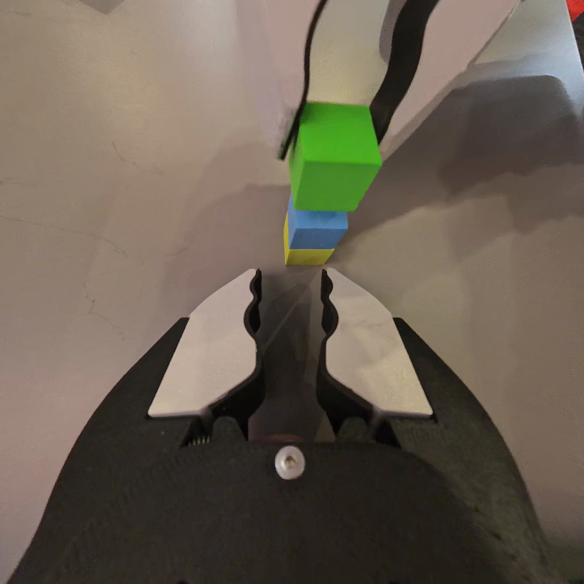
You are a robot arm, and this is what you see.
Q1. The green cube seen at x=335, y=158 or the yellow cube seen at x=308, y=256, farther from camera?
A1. The yellow cube.

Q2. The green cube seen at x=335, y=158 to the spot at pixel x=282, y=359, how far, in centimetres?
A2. 10.7 cm.

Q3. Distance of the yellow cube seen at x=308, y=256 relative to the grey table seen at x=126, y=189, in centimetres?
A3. 12.5 cm.

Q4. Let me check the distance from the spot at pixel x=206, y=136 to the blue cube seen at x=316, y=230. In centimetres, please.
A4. 12.8 cm.

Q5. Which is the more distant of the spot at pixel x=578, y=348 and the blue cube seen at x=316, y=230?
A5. The spot at pixel x=578, y=348.

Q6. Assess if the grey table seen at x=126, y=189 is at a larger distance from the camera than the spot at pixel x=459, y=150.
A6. No.

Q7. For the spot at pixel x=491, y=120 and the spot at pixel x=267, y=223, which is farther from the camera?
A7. The spot at pixel x=491, y=120.

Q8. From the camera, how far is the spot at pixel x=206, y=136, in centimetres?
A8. 17.5 cm.

